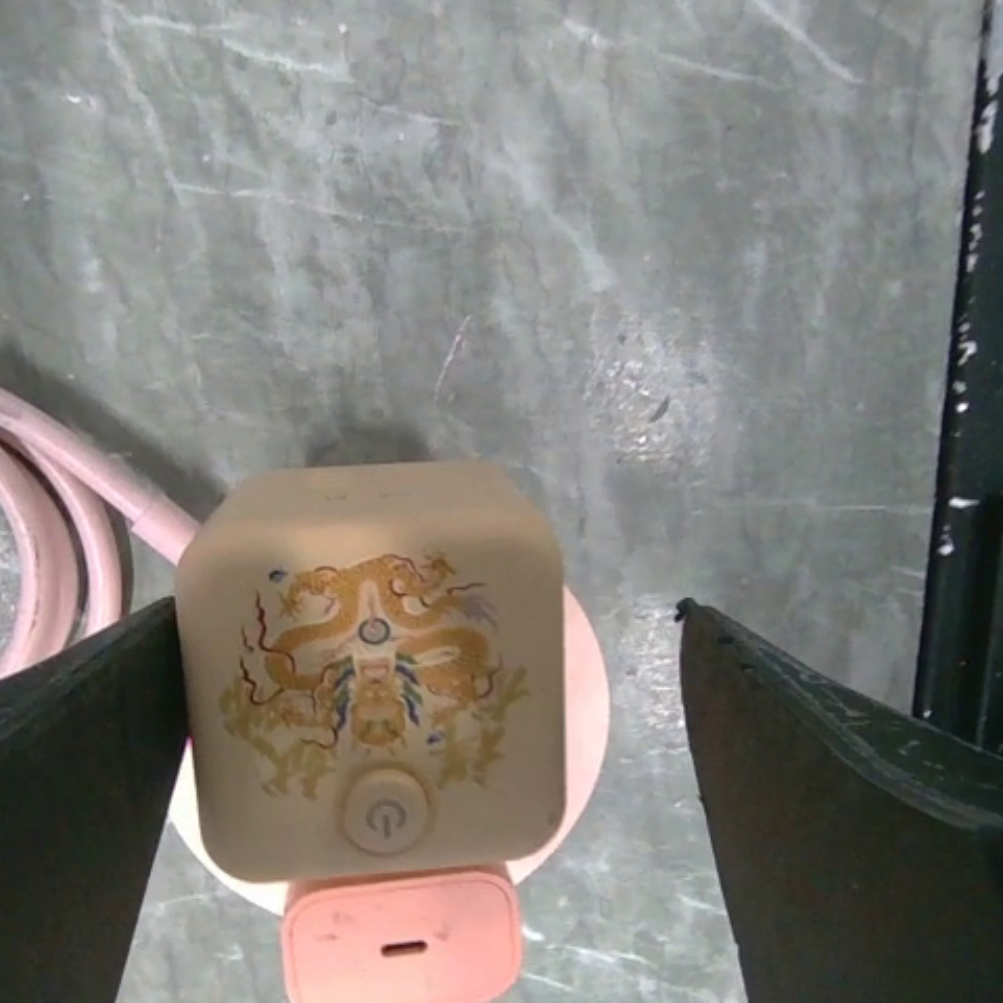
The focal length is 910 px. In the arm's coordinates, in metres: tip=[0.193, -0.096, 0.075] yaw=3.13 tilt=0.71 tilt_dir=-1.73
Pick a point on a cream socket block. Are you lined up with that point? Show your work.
Cream socket block: at (370, 575)
Where the gripper would land if it went straight down: (439, 612)
Gap right in the picture ≈ -0.011 m
Gap up in the picture ≈ 0.012 m
Picture right, in the arm's axes = (cos(yaw), sin(yaw)) = (cos(3.13), sin(3.13)) = (-1.000, 0.012)
Picture up, in the arm's axes = (-sin(yaw), cos(yaw)) = (-0.012, -1.000)
Move = gap right * picture right + gap up * picture up = -0.011 * (-1.000, 0.012) + 0.012 * (-0.012, -1.000) = (0.011, -0.012) m
Target = tip + move = (0.193, -0.096) + (0.011, -0.012) = (0.204, -0.108) m
Distance to move = sqrt(0.011^2 + (-0.012)^2) = 0.016 m
Lined up (within 0.02 m)? 0.016 < 0.02, so yes
